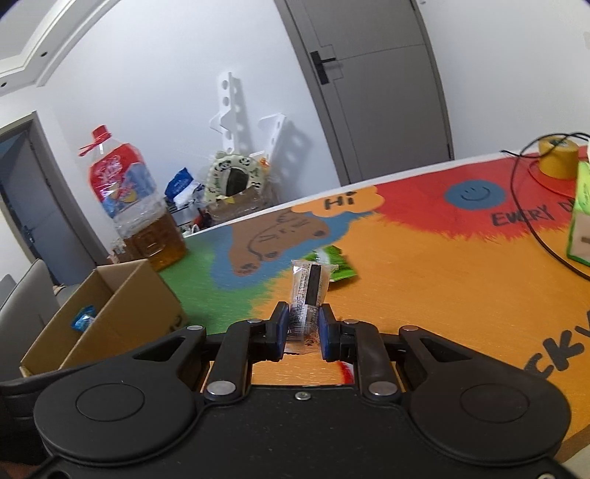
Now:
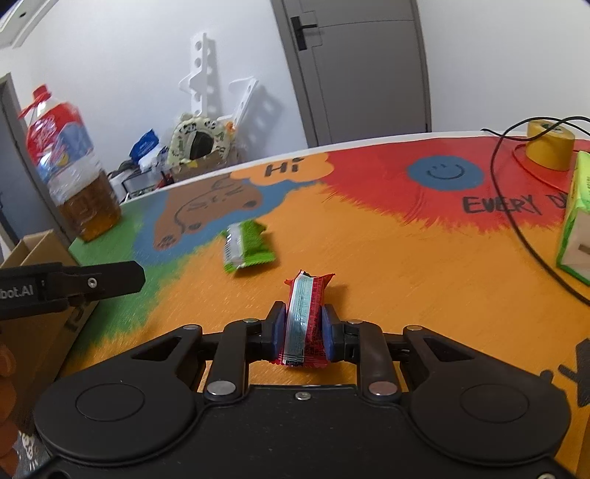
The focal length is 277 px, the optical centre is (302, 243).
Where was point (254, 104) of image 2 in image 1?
[284, 139]
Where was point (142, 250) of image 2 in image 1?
[223, 277]
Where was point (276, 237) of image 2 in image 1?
[351, 258]
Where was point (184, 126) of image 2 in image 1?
[220, 164]
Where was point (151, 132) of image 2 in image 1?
[184, 170]
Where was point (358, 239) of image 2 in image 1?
[416, 254]
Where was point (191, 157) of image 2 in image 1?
[227, 194]
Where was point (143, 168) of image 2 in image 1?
[178, 206]
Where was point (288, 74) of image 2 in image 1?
[313, 109]
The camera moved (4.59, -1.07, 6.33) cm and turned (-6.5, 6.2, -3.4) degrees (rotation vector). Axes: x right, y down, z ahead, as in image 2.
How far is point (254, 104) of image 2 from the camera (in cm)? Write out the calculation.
Match in image 1: (284, 139)
Lens distortion: too large to triangulate
Estimated depth ≈ 161.4 cm
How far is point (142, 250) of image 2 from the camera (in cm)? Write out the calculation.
Match in image 1: (223, 277)
Lens distortion: too large to triangulate
Estimated depth ≈ 30.6 cm
